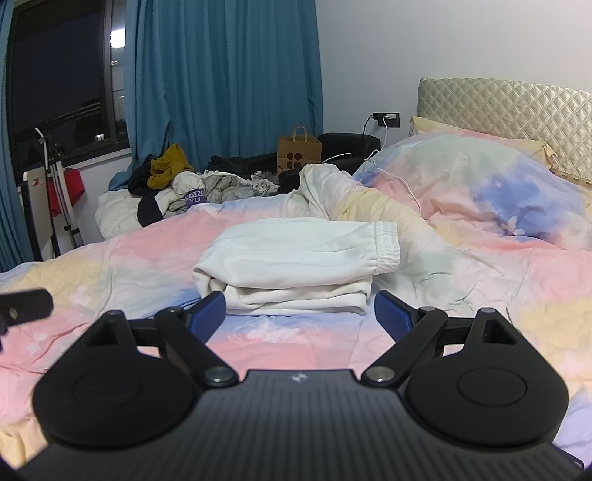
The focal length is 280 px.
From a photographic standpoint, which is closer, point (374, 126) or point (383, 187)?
point (383, 187)

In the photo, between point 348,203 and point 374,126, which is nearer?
point 348,203

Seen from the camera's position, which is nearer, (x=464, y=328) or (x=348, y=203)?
(x=464, y=328)

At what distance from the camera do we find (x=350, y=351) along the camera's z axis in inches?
12.96

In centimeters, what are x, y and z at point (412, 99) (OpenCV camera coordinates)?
(65.2, -76.7, 138.4)

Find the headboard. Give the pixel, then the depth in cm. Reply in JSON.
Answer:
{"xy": [511, 107], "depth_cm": 72.6}

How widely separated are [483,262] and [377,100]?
153.1cm

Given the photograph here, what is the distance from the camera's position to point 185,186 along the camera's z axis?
4.015 feet

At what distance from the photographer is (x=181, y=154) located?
141.4 centimetres

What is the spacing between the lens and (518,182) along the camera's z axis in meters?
0.465

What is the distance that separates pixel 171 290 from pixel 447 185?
67.0cm

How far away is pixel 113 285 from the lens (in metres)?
0.493

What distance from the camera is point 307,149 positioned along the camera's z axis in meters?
1.789

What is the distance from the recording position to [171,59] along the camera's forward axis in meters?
1.378

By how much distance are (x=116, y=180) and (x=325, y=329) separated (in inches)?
60.75

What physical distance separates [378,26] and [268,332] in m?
1.837

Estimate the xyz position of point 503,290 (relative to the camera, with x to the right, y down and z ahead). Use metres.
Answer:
(0.318, 0.095, 0.339)

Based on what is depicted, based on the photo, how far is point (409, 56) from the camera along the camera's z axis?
1.273 m

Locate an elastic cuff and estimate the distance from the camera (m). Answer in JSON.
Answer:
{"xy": [387, 246], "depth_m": 0.369}
